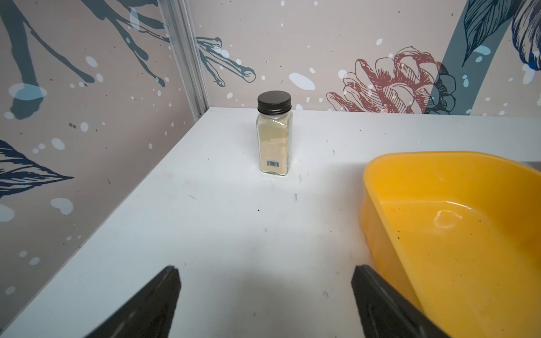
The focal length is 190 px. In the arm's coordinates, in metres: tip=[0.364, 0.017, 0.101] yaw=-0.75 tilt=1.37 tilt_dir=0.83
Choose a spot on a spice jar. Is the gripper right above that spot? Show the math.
Spice jar: at (274, 138)
Where the gripper would land: (273, 328)
Gap right in the picture: about 0.008 m
Gap up in the picture: about 0.166 m
Picture right, in the arm's axes = (cos(yaw), sin(yaw)) = (cos(-0.75), sin(-0.75)) = (0.732, -0.682)
Picture up, in the arm's axes = (-sin(yaw), cos(yaw)) = (0.682, 0.732)
Move = gap right * picture right + gap up * picture up = 0.008 * (0.732, -0.682) + 0.166 * (0.682, 0.732) = (0.119, 0.116) m
New position = tip + move = (0.364, 0.017) + (0.119, 0.116) = (0.483, 0.133) m
Length of the move = sqrt(0.119^2 + 0.116^2) = 0.166 m
Lined up (within 0.02 m)? 0.166 >= 0.02, so no
